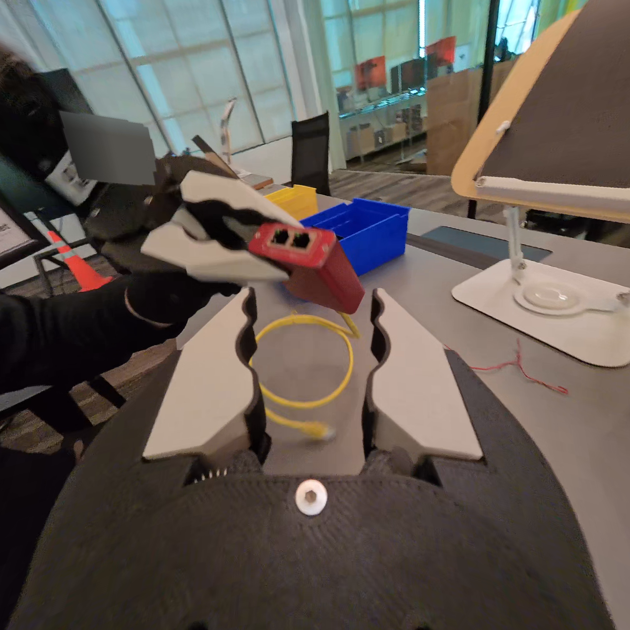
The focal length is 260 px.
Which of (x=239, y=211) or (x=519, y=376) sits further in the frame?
(x=519, y=376)

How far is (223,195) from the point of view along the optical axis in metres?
0.18

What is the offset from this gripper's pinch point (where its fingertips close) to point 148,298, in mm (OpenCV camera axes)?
(-182, -4, 135)

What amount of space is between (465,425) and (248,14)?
598.2cm

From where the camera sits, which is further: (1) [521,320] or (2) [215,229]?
(1) [521,320]

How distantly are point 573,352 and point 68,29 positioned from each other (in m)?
5.77

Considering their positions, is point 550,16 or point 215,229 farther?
point 550,16

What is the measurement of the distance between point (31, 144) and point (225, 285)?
0.14 m

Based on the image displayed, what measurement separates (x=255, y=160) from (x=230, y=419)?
556.2 cm

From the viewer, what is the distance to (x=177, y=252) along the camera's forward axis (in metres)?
0.17

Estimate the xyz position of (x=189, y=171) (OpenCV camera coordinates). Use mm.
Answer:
(-91, -104, 192)

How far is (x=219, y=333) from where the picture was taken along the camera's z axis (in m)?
0.10

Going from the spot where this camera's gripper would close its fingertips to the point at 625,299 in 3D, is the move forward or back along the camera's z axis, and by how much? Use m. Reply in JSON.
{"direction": "forward", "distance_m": 0.180}

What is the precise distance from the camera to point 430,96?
2932 mm

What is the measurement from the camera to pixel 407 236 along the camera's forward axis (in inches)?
26.77

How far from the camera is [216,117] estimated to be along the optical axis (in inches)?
170.06

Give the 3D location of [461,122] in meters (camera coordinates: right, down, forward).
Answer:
(1.528, -2.008, 2.763)

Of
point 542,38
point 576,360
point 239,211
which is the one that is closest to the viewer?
point 239,211

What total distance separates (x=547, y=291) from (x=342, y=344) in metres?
0.32

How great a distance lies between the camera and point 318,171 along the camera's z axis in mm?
1587

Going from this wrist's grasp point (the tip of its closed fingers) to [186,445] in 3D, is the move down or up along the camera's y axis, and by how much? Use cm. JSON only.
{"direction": "down", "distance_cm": 4.5}

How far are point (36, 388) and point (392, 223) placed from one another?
26.89 inches

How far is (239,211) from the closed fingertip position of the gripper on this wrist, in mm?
77

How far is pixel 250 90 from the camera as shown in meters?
4.34

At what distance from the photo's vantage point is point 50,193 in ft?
0.56

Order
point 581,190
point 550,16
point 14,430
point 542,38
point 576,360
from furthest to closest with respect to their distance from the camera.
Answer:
point 550,16 > point 14,430 > point 542,38 > point 576,360 > point 581,190

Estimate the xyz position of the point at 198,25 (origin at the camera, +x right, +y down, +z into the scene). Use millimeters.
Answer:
(-1661, -4111, 3753)
